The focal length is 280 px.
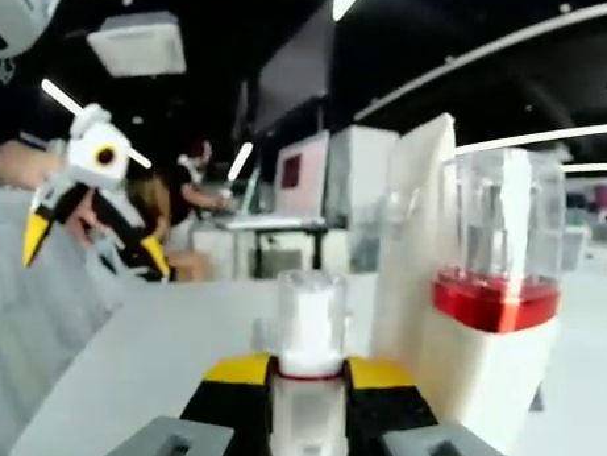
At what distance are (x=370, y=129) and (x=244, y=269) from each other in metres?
3.77

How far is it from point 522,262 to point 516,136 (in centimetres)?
560.7

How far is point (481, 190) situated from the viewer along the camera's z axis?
0.247 ft

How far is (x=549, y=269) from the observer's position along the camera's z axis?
0.197ft

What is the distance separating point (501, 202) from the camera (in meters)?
0.07

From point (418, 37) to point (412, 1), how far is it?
563 mm

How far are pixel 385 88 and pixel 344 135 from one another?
1.21m

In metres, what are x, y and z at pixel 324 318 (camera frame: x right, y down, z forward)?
(0.009, 0.037, 0.111)

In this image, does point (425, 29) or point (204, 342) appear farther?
point (425, 29)

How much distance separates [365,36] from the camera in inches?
94.20

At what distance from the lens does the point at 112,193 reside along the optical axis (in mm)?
281

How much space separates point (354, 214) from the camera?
14.070 feet

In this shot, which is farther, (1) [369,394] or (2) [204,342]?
(2) [204,342]

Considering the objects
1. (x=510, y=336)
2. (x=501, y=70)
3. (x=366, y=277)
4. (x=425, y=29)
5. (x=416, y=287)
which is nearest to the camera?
(x=510, y=336)

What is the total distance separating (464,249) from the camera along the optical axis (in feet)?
0.26

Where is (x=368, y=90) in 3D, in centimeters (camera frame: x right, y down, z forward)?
(91.2, -197.3, 358.2)

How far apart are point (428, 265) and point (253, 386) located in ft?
0.25

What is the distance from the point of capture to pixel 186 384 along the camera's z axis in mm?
199

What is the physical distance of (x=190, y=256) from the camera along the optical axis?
168.5cm

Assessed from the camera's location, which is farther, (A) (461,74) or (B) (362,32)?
(A) (461,74)

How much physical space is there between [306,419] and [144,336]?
25.9 cm

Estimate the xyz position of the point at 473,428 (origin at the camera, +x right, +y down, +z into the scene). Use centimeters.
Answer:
(5.3, 6.4, 5.9)

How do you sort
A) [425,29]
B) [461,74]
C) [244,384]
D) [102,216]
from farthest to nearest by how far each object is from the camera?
[461,74] → [425,29] → [102,216] → [244,384]
